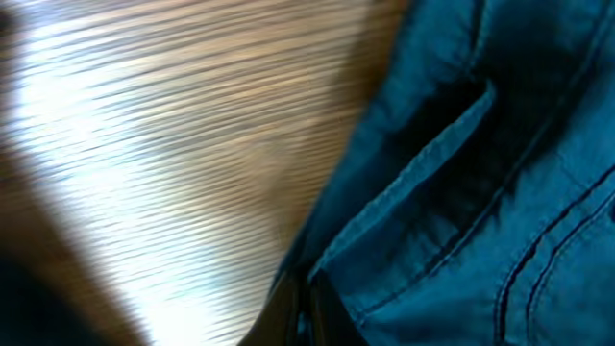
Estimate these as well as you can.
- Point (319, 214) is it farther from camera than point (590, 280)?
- no
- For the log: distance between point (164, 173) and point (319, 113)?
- 2.1 in
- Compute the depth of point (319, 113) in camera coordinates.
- 4.1 in
